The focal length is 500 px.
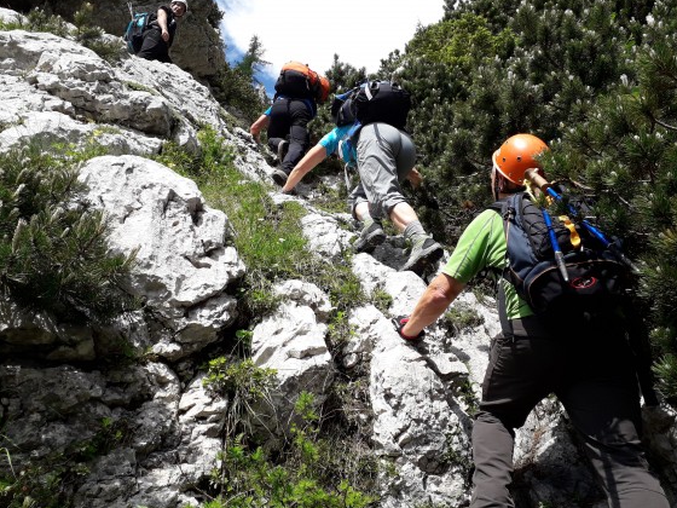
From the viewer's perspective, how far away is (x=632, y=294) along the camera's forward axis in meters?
3.54

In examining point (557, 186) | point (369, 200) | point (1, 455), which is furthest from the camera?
point (369, 200)

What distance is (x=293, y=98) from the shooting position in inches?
346

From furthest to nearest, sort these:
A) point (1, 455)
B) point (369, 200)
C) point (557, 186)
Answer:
point (369, 200)
point (557, 186)
point (1, 455)

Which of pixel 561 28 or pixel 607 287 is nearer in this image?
pixel 607 287

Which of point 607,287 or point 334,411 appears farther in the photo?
point 334,411

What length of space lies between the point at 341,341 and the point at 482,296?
2.15 meters

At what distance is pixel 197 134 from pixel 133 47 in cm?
474

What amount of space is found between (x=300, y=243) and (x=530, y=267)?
2.59 meters

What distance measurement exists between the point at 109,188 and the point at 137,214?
0.40 meters

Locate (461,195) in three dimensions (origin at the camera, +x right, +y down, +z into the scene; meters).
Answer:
(1.78, -0.85, 7.24)

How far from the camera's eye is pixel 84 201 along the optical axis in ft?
14.0

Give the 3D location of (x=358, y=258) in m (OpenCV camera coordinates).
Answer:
(0.22, 0.05, 5.54)

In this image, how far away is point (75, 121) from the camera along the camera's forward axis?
6.13 metres

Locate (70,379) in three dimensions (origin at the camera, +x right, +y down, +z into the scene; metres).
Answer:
(-1.81, 0.84, 3.38)

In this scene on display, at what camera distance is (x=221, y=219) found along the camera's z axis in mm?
5005

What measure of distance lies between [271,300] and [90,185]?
6.38 feet

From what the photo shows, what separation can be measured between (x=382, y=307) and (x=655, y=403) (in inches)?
93.3

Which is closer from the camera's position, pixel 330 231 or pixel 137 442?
pixel 137 442

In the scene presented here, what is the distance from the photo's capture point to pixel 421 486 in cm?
360

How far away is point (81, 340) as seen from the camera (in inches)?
137

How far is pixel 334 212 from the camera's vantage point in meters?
7.40

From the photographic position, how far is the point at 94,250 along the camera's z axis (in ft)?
10.8
